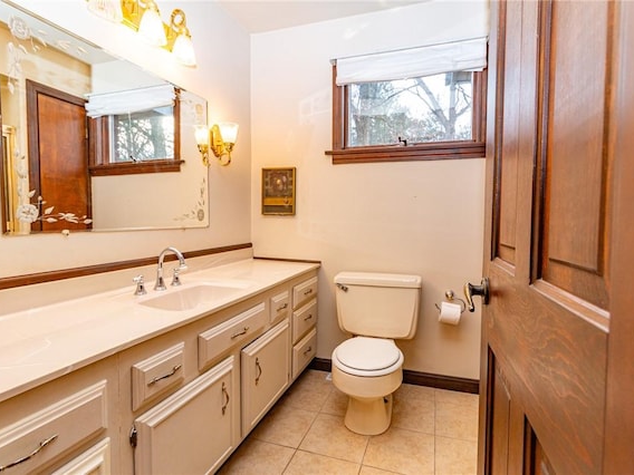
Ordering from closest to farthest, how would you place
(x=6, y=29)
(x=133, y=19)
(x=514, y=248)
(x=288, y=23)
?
(x=514, y=248), (x=6, y=29), (x=133, y=19), (x=288, y=23)

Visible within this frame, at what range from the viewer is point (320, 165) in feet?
7.86

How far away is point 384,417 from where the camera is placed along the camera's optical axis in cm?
179

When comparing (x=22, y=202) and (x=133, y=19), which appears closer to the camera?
(x=22, y=202)

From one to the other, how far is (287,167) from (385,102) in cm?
84

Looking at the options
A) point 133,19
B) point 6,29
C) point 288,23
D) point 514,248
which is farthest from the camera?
point 288,23

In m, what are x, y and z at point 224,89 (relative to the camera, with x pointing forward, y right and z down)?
(2.27, -0.63, -1.01)

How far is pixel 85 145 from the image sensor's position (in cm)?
143

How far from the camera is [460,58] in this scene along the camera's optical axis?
200 centimetres

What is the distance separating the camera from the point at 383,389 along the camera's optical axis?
162 cm

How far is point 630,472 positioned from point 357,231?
2.05m

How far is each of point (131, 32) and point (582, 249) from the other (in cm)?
198

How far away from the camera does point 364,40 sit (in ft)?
7.42

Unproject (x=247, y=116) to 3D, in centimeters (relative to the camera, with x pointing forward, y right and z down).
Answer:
(252, -53, -92)

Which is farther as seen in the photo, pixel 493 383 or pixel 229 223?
pixel 229 223

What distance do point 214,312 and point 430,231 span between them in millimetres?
1478

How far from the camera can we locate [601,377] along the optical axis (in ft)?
1.11

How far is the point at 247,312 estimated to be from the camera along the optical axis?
60.4 inches

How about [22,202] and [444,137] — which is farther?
[444,137]

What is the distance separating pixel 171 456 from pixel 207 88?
1.96 meters

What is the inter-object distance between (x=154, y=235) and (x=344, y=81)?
1574 millimetres

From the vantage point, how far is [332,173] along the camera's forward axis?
2.37 m

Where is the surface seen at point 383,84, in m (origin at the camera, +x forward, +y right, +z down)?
(2.26, 0.46, -1.06)
